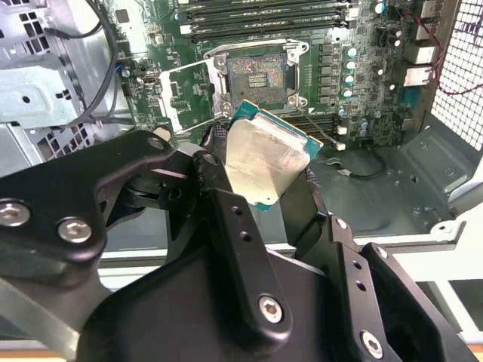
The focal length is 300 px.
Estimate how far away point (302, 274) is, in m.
0.09
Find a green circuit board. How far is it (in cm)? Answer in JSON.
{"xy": [341, 41], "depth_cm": 28.4}
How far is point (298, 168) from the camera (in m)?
0.15
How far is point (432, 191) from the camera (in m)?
0.25
